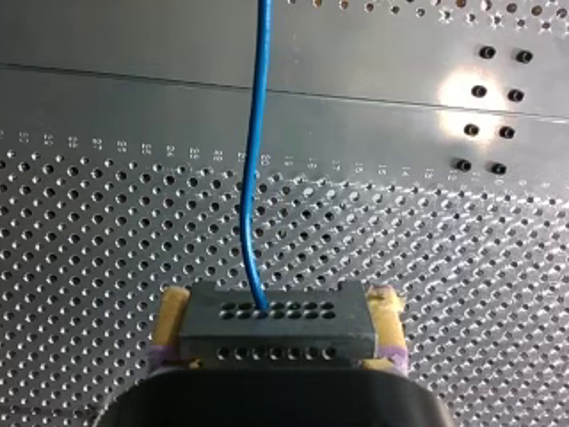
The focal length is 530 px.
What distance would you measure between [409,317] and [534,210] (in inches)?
5.63

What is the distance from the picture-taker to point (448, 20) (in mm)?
425

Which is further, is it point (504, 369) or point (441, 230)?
point (504, 369)

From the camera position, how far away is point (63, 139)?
44.0 cm

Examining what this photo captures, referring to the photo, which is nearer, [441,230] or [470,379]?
[441,230]

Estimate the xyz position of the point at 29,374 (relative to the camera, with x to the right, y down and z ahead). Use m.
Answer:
(-0.241, 0.152, 0.499)

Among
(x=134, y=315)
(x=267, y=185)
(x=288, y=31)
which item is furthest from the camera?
(x=134, y=315)

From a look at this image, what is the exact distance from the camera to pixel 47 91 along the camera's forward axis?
0.429 metres

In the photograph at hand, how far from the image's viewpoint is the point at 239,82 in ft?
1.417

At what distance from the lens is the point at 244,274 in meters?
0.478

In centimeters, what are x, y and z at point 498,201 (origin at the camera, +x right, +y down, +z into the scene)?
(18.5, -1.0, 46.8)

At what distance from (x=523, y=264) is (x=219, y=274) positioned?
273 mm

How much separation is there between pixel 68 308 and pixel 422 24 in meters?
0.387

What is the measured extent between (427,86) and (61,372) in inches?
16.42

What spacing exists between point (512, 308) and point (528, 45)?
0.230 metres

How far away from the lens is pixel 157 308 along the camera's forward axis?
48.6 cm

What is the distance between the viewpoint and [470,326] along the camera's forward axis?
501 millimetres

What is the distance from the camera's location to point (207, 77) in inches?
16.95

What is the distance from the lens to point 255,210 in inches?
18.20

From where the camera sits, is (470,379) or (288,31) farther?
(470,379)

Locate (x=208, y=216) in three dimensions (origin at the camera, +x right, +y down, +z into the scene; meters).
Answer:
(-0.066, 0.002, 0.462)

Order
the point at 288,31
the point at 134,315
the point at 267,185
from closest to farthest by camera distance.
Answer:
the point at 288,31, the point at 267,185, the point at 134,315

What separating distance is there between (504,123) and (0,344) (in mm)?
487
